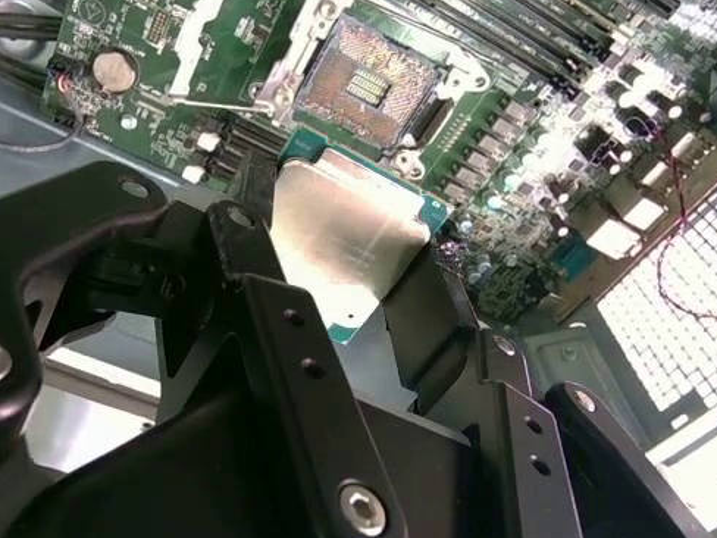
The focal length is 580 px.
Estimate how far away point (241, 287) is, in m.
0.092
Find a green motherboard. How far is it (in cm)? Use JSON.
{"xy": [507, 56], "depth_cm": 27.6}
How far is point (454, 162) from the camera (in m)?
0.309
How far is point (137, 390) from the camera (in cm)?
19.9
